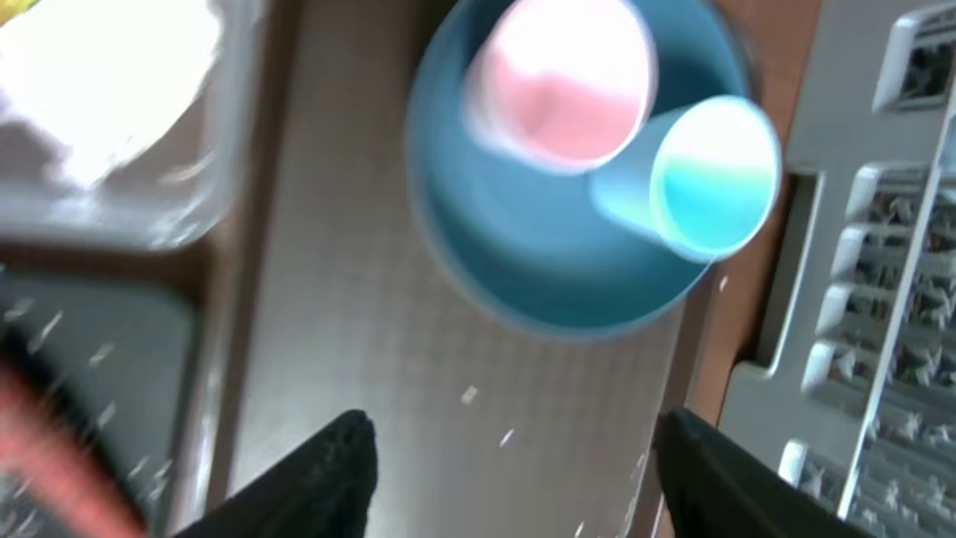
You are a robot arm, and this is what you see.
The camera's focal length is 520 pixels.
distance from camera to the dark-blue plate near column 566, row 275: 12.4 inches
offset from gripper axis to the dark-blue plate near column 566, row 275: right: 1.3 inches; down: 3.1 inches
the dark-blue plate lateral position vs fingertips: right: 1.3 inches
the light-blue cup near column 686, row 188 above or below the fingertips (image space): above
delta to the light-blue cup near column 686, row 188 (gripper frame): right: 3.9 inches; down: 0.9 inches; forward: 8.2 inches
